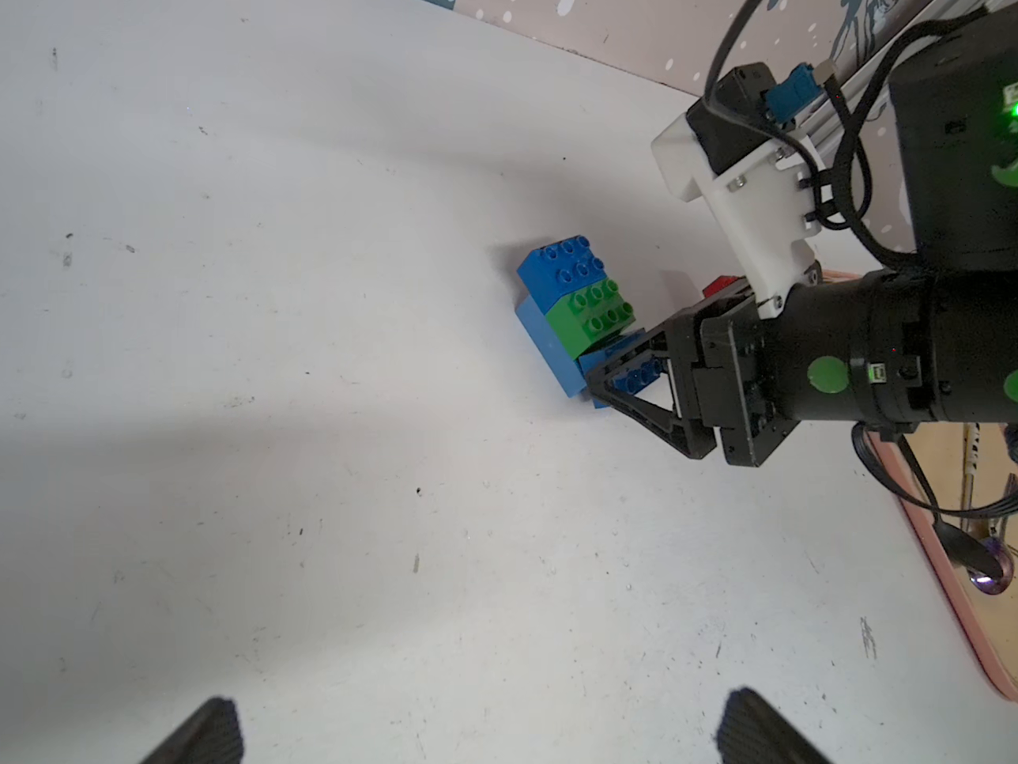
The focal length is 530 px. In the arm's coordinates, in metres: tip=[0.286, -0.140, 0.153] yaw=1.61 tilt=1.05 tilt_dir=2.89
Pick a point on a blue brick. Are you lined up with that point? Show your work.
Blue brick: pixel (559, 267)
Where the gripper would land, going straight down: (313, 724)
Gap right in the image ≈ 0.106 m
Gap up in the image ≈ 0.227 m
Image right, in the arm's axes = (cos(yaw), sin(yaw)) = (cos(1.61), sin(1.61)) = (-0.039, 0.999)
Image up, in the arm's axes = (-sin(yaw), cos(yaw)) = (-0.999, -0.039)
Move = gap right × image right + gap up × image up = 0.106 × (-0.039, 0.999) + 0.227 × (-0.999, -0.039) = (-0.231, 0.097) m
Goal = tip + move = (0.286, -0.140) + (-0.231, 0.097) = (0.055, -0.043) m
Length of the move = √((-0.231)² + 0.097²) = 0.251 m
Lined up (within 0.02 m)? 0.251 ≥ 0.02, so no
